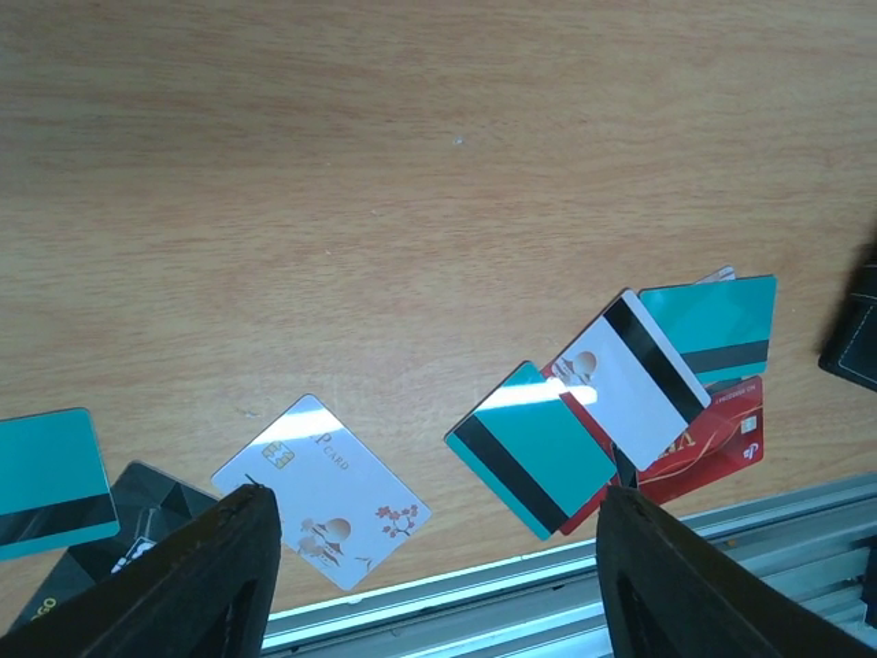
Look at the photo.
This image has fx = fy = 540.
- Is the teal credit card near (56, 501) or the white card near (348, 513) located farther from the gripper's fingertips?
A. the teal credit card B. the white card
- A. the teal credit card
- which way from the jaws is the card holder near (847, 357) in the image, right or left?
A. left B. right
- B. right
